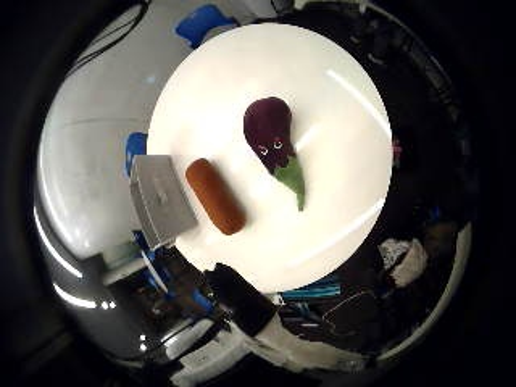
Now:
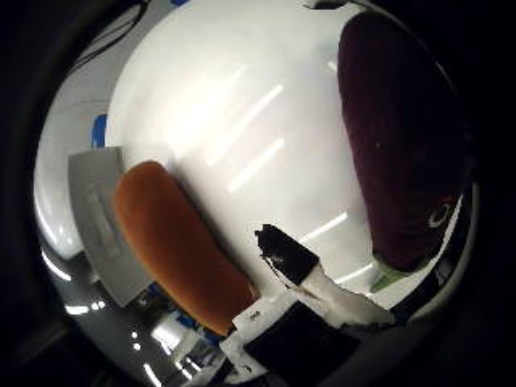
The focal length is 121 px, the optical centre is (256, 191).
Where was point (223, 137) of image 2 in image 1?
[229, 149]
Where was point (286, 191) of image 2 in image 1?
[247, 163]
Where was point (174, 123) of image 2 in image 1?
[211, 145]
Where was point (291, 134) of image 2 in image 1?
[247, 146]
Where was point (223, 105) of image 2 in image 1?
[229, 139]
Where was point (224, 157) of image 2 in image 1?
[230, 155]
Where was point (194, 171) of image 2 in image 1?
[220, 162]
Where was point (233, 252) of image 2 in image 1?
[233, 193]
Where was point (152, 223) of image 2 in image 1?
[206, 174]
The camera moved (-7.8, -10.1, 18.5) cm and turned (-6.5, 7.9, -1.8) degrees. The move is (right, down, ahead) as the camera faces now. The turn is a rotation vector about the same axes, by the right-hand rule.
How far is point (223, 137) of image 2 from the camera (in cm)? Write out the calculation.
Same point in image 1: (229, 149)
Lens distortion: small
Corrected for the turn = (229, 149) rotated by (6.5, -7.9, 1.8) degrees = (211, 129)
Parallax in x = 211 - 223 = -12 px
Pixels from centre = 211 - 256 = -45 px
Depth = (focal length × move right - pixels from centre × move ahead) / parallax = (121 × (-7.8) - (-45) × 18.5) / (-12) = (-943.8 - (-832.5)) / (-12) = -111.3 / (-12) = 9.3 cm
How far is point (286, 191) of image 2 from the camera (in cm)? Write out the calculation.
Same point in image 1: (247, 163)
Lens distortion: small
Corrected for the turn = (247, 163) rotated by (6.5, -7.9, 1.8) degrees = (230, 147)
Parallax in x = 230 - 286 = -56 px
Pixels from centre = 230 - 256 = -26 px
Depth = (focal length × move right - pixels from centre × move ahead) / parallax = (121 × (-7.8) - (-26) × 18.5) / (-56) = (-943.8 - (-481)) / (-56) = -462.8 / (-56) = 8.3 cm
